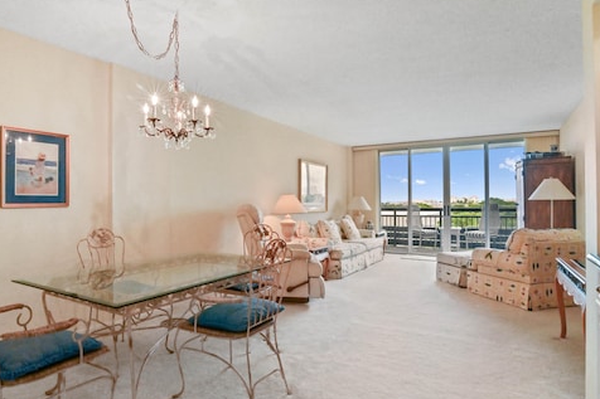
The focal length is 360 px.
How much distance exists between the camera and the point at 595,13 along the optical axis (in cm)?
190

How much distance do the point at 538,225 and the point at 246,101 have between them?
4.63 meters

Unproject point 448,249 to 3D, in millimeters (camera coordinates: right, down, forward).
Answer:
(3136, 1078, 7956)

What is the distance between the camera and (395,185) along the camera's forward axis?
856 cm

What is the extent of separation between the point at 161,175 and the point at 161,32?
1.63 meters

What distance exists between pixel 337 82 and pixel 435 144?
4.59m

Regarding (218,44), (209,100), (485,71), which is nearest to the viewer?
(218,44)

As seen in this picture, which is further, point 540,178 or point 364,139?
point 364,139

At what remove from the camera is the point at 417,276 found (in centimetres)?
586

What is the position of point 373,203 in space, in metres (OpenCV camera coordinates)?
(1.72, 0.09, 8.69)

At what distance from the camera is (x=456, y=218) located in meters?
7.95

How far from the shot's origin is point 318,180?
7.45 metres

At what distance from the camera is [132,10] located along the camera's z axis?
8.07ft

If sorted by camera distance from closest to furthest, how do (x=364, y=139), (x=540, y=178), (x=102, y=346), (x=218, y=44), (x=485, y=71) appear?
1. (x=102, y=346)
2. (x=218, y=44)
3. (x=485, y=71)
4. (x=540, y=178)
5. (x=364, y=139)

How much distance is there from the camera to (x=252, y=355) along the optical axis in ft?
9.14

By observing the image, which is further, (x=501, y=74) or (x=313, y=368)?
(x=501, y=74)

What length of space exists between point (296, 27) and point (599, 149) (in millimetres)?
2039

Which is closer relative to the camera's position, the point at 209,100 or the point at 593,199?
the point at 593,199

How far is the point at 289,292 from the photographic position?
14.2ft

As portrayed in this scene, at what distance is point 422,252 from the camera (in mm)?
8305

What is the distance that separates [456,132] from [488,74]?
132 inches

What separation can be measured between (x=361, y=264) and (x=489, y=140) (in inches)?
149

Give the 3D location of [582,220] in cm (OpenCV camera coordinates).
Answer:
(420, 32, 569)
